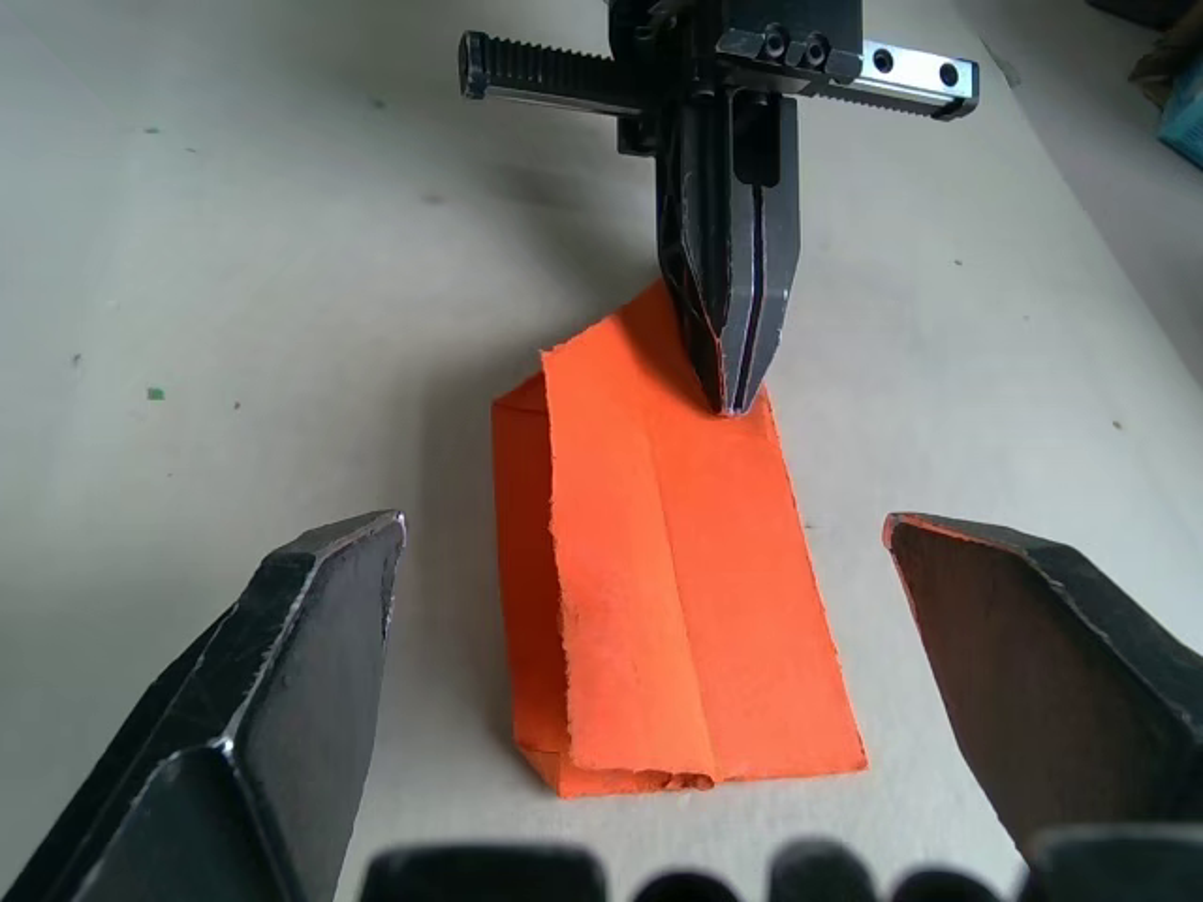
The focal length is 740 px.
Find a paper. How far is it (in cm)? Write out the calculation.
Pixel: (673, 662)
Edges: (579, 337), (701, 787)
Size in the image = sqrt((701 - 579)^2 + (787 - 337)^2) = 466 px
Physical size: about 9.5 cm
Distance = focal length * physical size / size in the image = 740 * 9.5 / 466 = 15.1 cm
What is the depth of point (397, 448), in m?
0.150
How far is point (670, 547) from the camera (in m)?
0.152
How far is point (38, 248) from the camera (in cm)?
14.5
